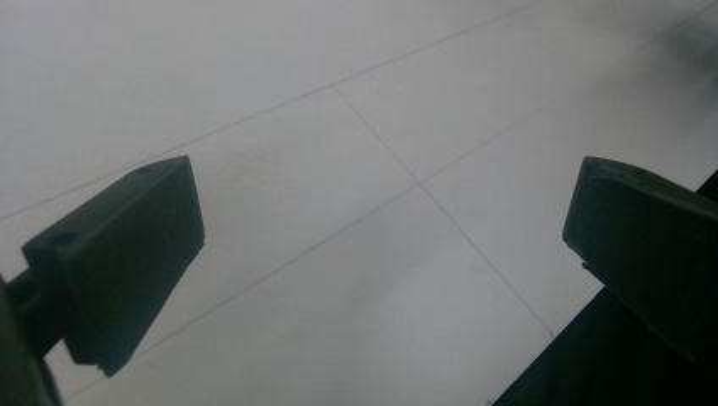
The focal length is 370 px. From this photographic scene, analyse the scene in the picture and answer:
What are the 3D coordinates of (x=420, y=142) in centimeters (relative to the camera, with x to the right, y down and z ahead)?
(4.0, -3.9, 23.7)

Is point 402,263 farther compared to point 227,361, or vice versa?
point 402,263

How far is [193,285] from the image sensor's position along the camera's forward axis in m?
0.17

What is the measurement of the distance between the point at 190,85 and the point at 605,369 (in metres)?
0.28

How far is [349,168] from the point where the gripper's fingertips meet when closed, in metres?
0.11

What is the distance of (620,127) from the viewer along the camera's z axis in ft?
0.90

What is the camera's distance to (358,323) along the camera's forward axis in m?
0.18

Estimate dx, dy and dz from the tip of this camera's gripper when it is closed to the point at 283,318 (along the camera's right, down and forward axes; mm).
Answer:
(-40, 59, 64)

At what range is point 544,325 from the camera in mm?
189

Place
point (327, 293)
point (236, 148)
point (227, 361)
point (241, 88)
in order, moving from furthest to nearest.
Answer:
point (241, 88), point (236, 148), point (327, 293), point (227, 361)

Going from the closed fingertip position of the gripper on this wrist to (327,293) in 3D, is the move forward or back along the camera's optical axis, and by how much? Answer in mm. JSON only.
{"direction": "forward", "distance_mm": 73}

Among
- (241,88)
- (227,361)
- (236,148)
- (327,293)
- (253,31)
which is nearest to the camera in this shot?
(227,361)

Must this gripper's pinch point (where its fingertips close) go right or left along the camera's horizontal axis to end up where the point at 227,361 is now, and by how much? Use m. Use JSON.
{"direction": "left", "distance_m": 0.062}

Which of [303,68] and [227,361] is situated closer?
[227,361]

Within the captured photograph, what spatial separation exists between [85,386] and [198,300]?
52mm

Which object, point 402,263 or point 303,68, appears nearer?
point 402,263

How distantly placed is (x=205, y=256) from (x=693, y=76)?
0.42 metres

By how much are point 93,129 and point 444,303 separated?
0.21m

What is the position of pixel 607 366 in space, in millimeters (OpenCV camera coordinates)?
(124, 82, 182)

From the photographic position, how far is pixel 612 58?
12.40 inches

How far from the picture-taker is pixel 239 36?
0.26 m

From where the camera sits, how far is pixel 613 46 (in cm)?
32.5

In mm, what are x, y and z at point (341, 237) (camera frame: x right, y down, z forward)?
(-10, 18, 196)

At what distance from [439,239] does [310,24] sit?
0.624 feet

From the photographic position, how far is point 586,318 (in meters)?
0.19

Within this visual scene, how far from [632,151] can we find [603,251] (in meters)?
0.24

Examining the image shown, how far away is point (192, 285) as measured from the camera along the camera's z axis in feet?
0.57
